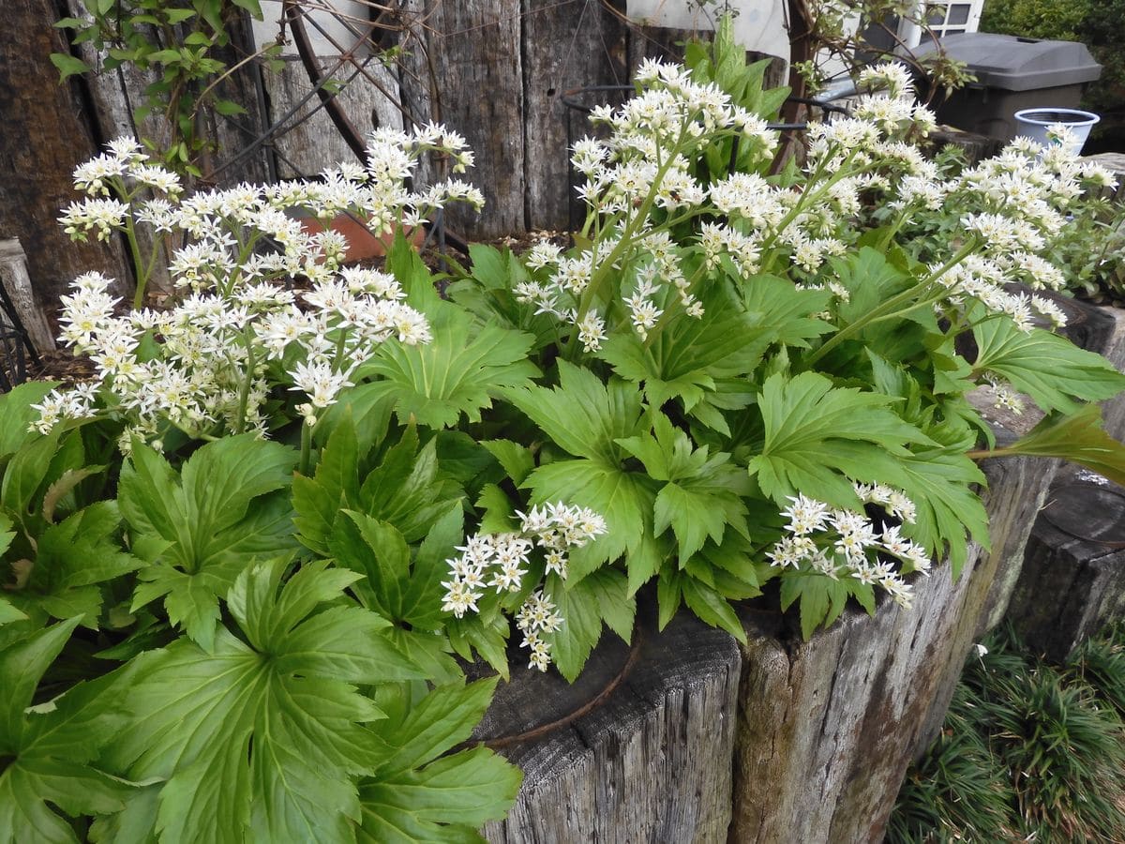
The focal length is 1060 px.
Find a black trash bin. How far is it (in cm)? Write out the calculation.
Pixel: (1012, 80)
Edges: (938, 105), (1101, 67)
Size in pixels = sqrt((1101 - 938)**2 + (105 - 67)**2) = 167 px
Physical size ~ 53.8 cm
Depth = focal length * physical size / size in pixels = 1060 * 53.8 / 167 = 341.5 cm
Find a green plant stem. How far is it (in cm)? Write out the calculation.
Pixel: (893, 305)
Edges: (805, 364), (979, 244)
Size in pixels = sqrt((979 - 805)**2 + (364 - 244)**2) = 211 px
Physical size ~ 21.9 cm
Depth = focal length * physical size / size in pixels = 1060 * 21.9 / 211 = 110.0 cm
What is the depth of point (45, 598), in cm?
89.4
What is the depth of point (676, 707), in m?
1.014
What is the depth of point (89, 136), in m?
1.657
